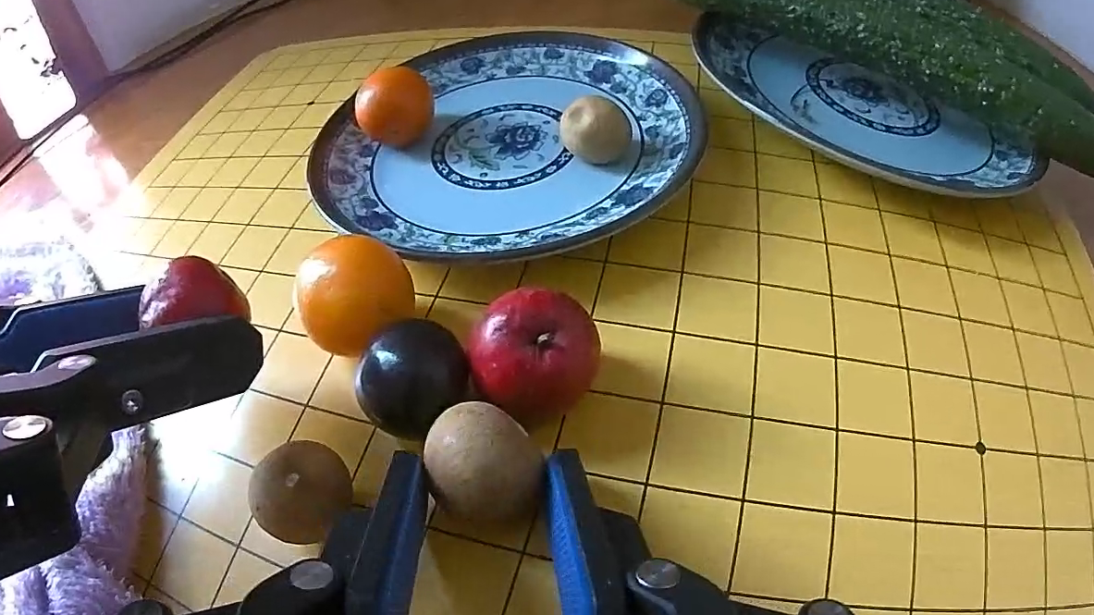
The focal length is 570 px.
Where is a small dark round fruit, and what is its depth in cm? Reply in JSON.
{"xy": [300, 490], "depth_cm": 11.5}
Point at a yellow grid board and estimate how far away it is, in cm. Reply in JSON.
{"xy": [818, 339], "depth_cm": 13.9}
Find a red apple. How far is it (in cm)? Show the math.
Position in the image: (535, 344)
Edge pixels: (483, 316), (586, 388)
Size in pixels = √((586 - 483)² + (388 - 316)²) = 126 px
Actual size ≈ 2.8 cm
Depth = focal length × actual size / size in pixels = 570 × 2.8 / 126 = 12.7 cm
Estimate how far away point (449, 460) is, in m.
0.112
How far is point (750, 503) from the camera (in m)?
0.117
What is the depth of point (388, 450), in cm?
14.2
